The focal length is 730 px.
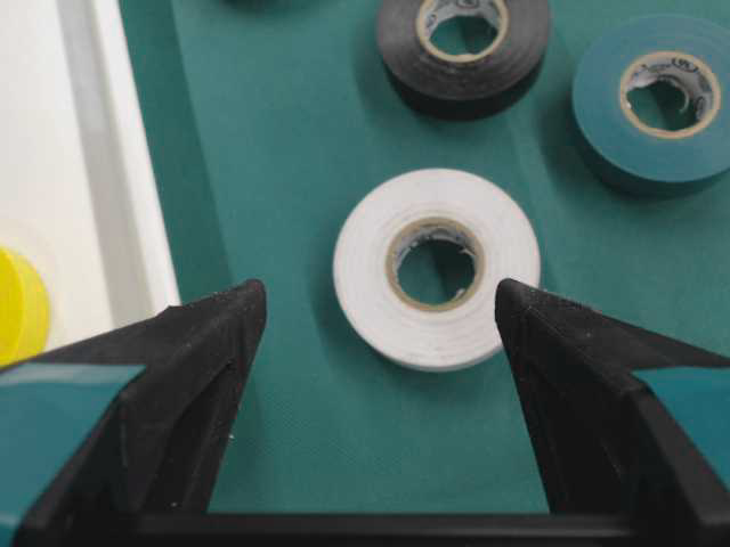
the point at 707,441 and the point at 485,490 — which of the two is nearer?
the point at 707,441

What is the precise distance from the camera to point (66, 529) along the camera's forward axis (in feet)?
0.28

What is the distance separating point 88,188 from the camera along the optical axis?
0.32m

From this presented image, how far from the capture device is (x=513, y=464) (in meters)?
0.26

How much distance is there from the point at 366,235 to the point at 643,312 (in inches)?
4.25

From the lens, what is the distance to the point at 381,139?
1.004 ft

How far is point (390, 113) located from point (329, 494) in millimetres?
157

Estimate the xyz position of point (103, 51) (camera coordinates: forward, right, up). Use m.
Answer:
(0.288, -0.099, 0.086)

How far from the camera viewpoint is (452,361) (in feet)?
0.85

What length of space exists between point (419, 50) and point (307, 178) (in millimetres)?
69

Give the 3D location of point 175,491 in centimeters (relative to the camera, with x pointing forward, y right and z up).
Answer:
(12.4, -3.1, -3.8)

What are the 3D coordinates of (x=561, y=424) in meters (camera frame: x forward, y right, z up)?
(0.131, 0.038, -0.028)

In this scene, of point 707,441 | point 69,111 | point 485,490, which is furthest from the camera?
point 69,111

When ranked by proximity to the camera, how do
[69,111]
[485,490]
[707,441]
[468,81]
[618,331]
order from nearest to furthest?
[707,441], [618,331], [485,490], [468,81], [69,111]

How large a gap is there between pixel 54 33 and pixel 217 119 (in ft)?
0.32

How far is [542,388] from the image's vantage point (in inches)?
5.43

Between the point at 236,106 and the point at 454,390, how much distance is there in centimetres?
15.4

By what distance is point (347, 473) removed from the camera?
0.888ft

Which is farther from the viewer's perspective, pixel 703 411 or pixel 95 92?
pixel 95 92

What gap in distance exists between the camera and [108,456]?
0.09 meters

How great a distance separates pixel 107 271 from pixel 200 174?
56 millimetres

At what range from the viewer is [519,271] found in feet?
0.86

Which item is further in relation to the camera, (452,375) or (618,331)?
(452,375)
